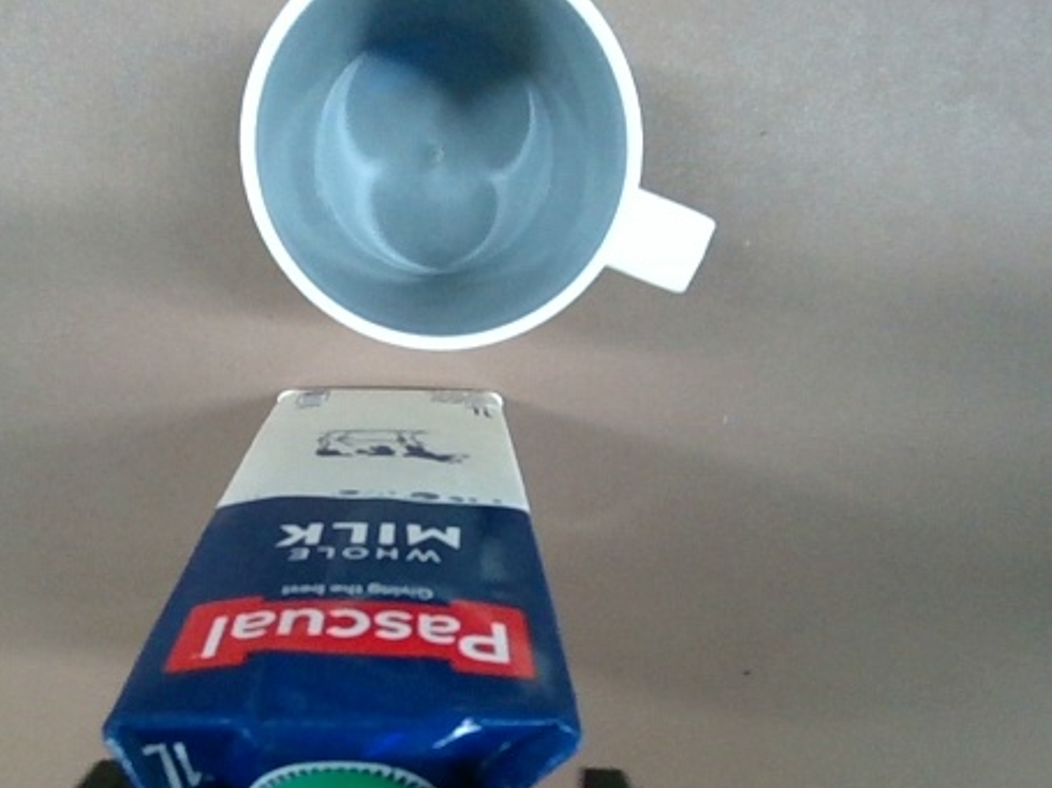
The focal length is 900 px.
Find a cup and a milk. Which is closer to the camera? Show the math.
Cup: at (438, 135), depth ≈ 27.0 cm
Milk: at (366, 622), depth ≈ 14.4 cm
Comparison: 14.4 < 27.0
Closer to the camera: milk
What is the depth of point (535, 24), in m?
0.204
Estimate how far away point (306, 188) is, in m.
0.242
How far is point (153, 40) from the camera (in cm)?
26.4
